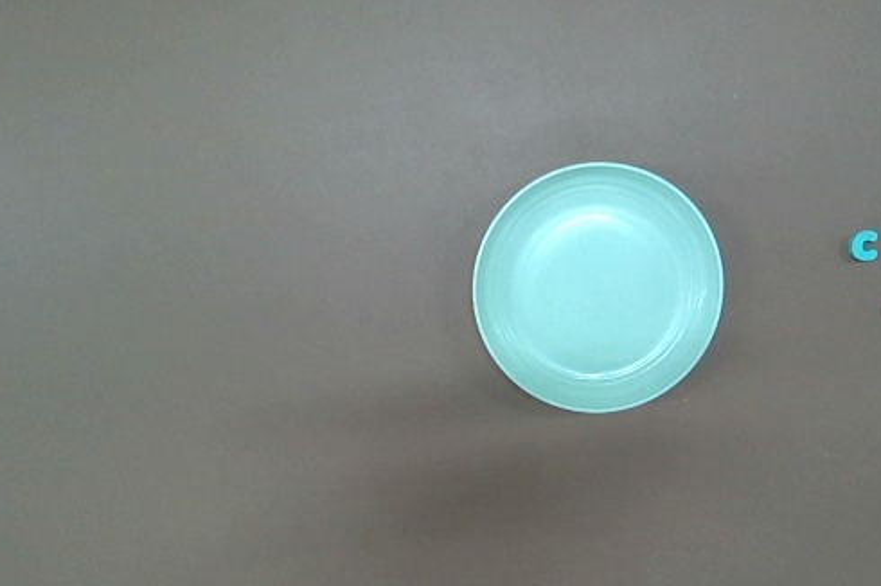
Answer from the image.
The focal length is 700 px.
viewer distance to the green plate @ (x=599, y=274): 56.3cm
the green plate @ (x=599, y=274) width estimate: 19.6cm
